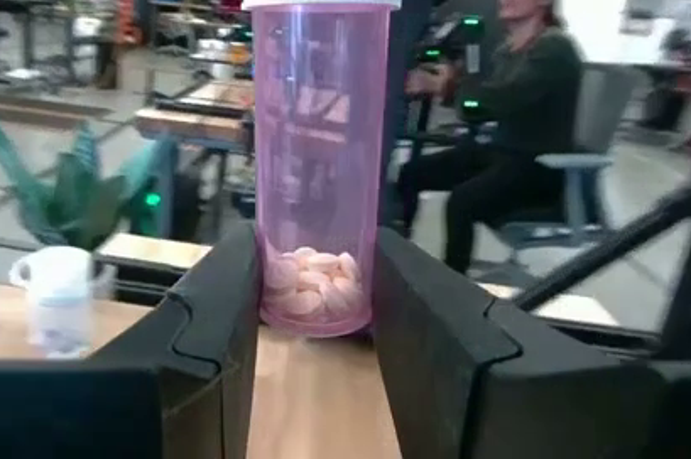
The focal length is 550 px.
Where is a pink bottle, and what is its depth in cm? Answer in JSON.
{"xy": [320, 0], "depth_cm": 8.6}
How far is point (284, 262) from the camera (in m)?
0.097
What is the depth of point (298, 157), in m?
0.093
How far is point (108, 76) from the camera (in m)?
5.858
